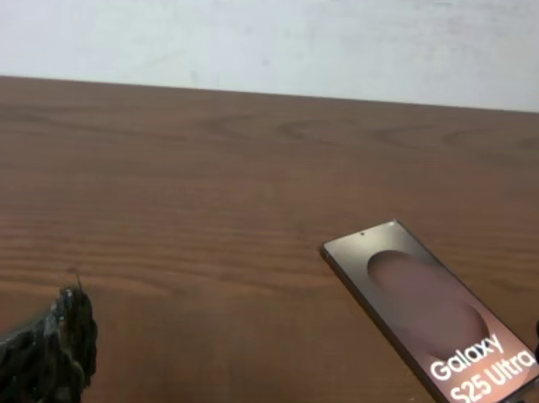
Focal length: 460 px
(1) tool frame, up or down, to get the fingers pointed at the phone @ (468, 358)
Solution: In the gripper frame, the vertical direction toward the phone @ (468, 358) is down.
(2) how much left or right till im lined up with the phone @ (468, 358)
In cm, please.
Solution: Roughly 9.0 cm to the right for the phone @ (468, 358).
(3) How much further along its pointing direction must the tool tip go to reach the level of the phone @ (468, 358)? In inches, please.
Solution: Roughly 5.3 in ahead of the tips.
